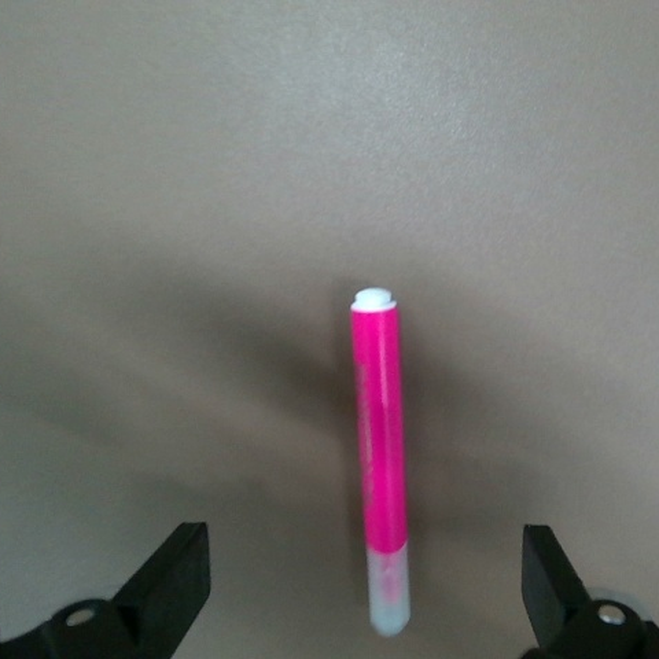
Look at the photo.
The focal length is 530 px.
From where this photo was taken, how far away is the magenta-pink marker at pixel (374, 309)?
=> approx. 0.179 meters
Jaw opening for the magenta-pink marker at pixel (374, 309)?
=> approx. 0.015 meters
